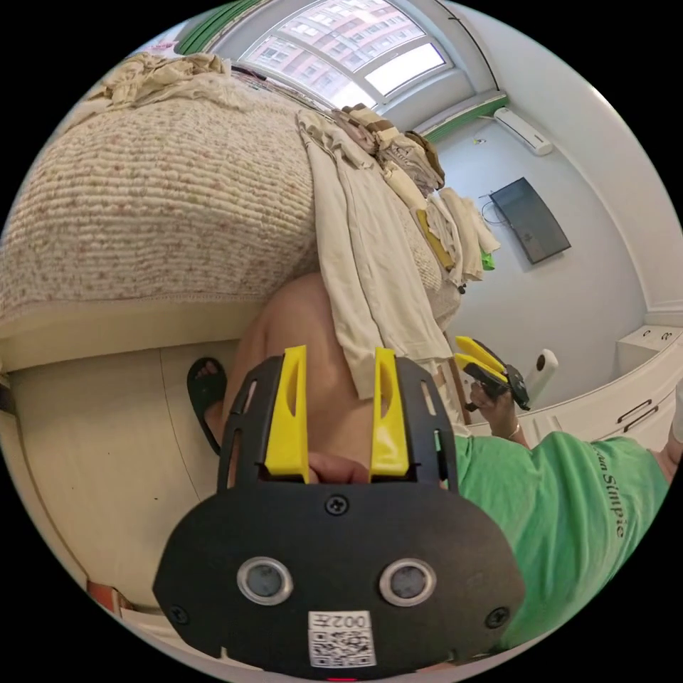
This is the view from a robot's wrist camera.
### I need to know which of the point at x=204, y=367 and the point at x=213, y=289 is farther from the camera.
The point at x=204, y=367 is further away.

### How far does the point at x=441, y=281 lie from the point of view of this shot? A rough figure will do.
That's 25 inches.

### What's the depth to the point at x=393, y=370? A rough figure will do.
4 inches.

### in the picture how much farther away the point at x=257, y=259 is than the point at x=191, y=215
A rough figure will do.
Approximately 4 inches.

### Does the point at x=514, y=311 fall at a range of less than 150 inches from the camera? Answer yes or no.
yes

